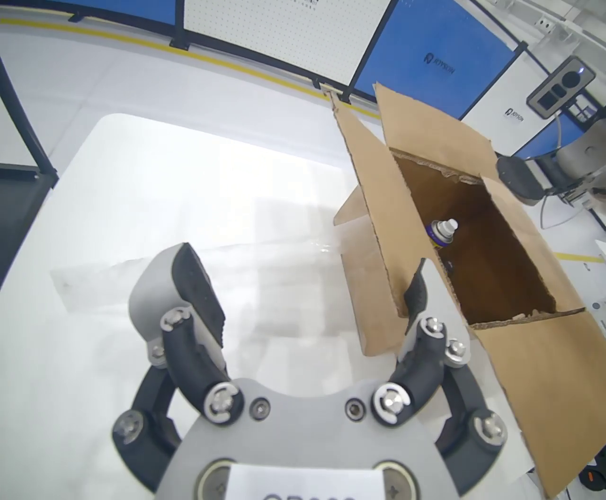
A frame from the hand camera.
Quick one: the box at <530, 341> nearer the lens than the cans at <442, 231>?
Yep

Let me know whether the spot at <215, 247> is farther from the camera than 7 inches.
Yep

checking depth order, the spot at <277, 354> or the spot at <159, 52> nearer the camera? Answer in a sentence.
Looking at the spot at <277, 354> and the spot at <159, 52>, what sits nearer the lens is the spot at <277, 354>.

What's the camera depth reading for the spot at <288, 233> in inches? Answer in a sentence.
From the lens, the spot at <288, 233> is about 14.6 inches away.

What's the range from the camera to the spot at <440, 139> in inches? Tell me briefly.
The depth of the spot at <440, 139> is 13.7 inches.

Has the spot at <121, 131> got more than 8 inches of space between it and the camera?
Yep

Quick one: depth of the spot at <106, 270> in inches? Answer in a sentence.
In camera coordinates, the spot at <106, 270> has a depth of 9.8 inches.

